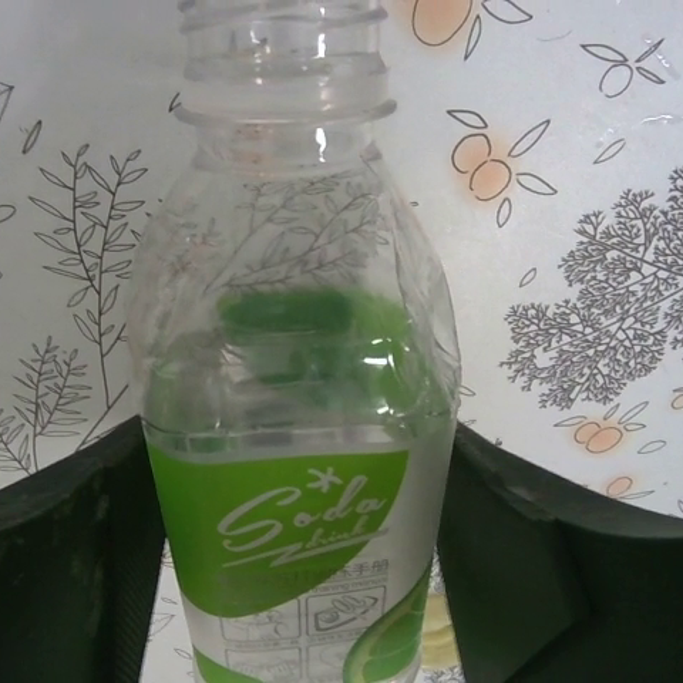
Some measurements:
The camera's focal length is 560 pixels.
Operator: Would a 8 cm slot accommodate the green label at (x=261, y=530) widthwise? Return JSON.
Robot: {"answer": true}
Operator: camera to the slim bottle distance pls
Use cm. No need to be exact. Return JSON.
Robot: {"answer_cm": 8}
